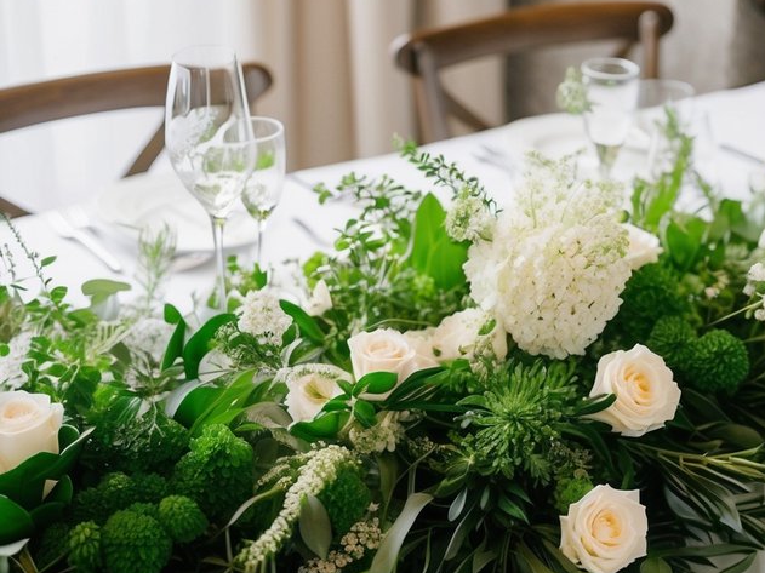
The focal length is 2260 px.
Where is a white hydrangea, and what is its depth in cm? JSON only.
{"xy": [558, 261], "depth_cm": 150.3}
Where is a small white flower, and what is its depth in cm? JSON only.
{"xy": [635, 390], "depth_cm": 152.0}
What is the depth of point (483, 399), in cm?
152.2
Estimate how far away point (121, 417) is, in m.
1.517
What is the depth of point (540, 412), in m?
1.509
